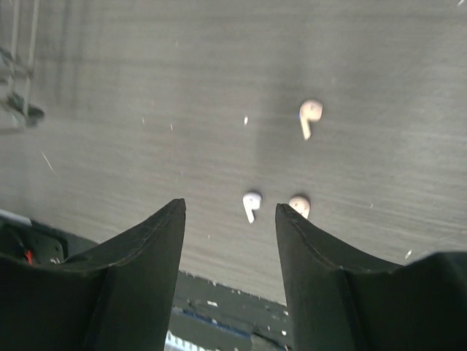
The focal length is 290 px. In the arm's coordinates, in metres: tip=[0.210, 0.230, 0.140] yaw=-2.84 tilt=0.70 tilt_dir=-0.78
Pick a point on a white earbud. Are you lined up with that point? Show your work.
White earbud: pixel (252, 199)
Where the gripper would land if lowered vertically: (282, 160)
Gap right in the image ~ -0.027 m
Gap up in the image ~ -0.040 m
Image right, in the arm's axes = (cos(yaw), sin(yaw)) = (cos(-2.84), sin(-2.84)) = (-0.955, -0.297)
Image up, in the arm's axes = (-sin(yaw), cos(yaw)) = (0.297, -0.955)
Move = gap right * image right + gap up * image up = -0.027 * (-0.955, -0.297) + (-0.040) * (0.297, -0.955) = (0.014, 0.046) m
New position = tip + move = (0.210, 0.230) + (0.014, 0.046) = (0.224, 0.276) m
Length of the move = sqrt(0.014**2 + 0.046**2) = 0.048 m
Lined up (within 0.02 m)? 0.048 >= 0.02, so no
